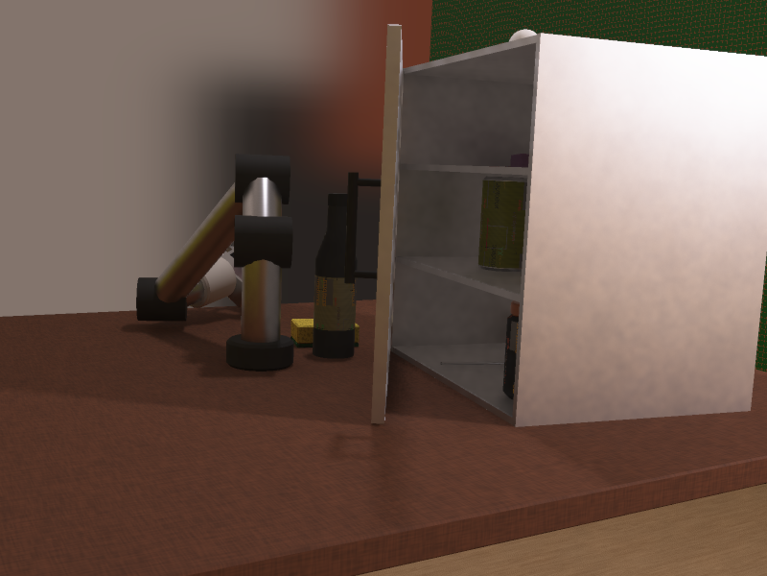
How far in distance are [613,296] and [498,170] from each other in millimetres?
188

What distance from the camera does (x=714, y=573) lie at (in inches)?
105.19

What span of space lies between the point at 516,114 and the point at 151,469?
0.797 metres

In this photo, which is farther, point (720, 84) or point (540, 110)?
point (720, 84)

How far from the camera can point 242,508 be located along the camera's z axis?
0.689 meters

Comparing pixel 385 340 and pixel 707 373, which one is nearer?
pixel 385 340

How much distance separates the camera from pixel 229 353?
3.784ft

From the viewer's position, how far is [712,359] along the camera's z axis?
101.7 centimetres

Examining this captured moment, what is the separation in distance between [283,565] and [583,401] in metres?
0.461

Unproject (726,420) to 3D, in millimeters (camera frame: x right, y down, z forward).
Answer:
(394, 151, 1003)

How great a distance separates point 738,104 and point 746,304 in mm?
231

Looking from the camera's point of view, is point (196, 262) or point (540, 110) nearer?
point (540, 110)

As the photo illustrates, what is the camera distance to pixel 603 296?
3.129 ft

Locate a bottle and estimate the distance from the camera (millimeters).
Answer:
(333, 288), 1221 millimeters

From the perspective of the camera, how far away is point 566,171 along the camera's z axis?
0.916m

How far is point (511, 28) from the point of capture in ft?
19.185

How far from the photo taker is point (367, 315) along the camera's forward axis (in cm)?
160.7

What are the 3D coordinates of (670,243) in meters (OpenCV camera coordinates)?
(0.320, -0.050, 0.974)
